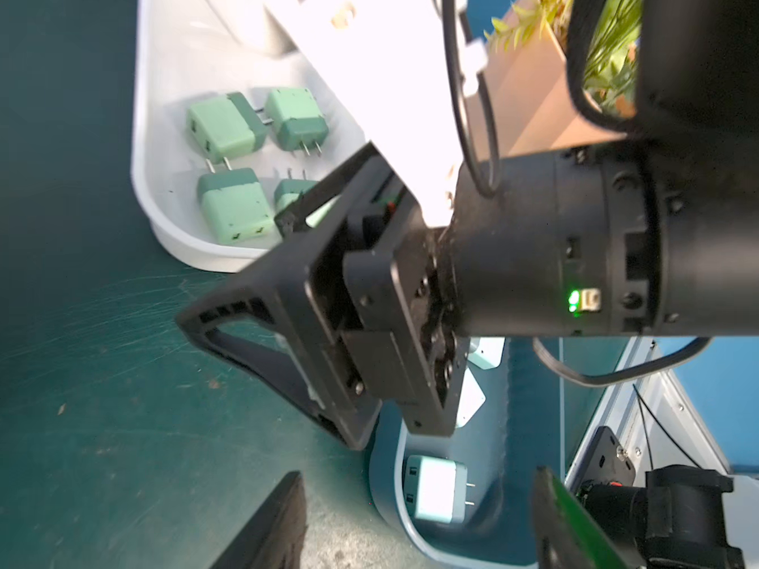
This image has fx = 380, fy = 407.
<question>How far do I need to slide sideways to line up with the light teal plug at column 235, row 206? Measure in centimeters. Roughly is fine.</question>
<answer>Left: 13 cm.</answer>
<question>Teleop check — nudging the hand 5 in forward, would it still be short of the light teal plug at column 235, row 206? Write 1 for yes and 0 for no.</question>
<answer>1</answer>
